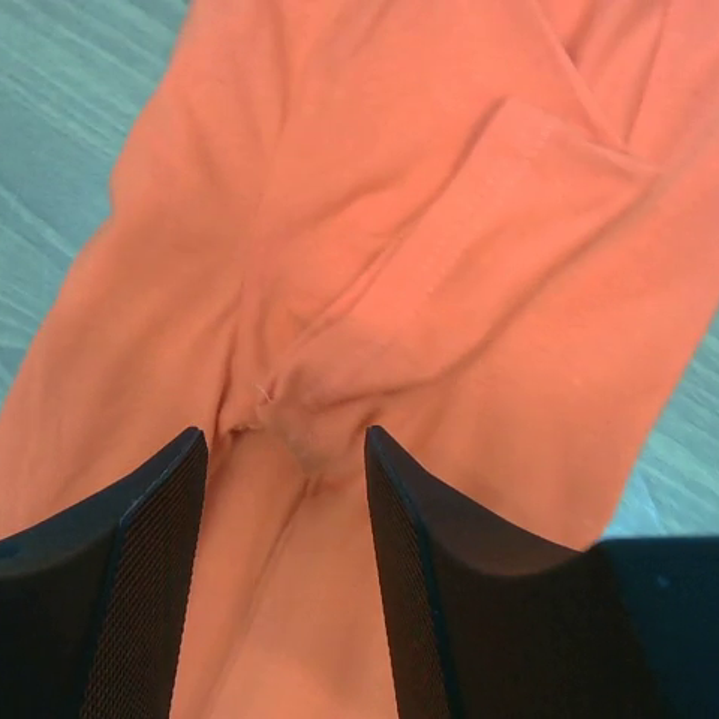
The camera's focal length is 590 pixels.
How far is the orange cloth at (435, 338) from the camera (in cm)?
21.7
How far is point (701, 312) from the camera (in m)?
0.21
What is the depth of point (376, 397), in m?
0.22
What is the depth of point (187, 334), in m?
0.22
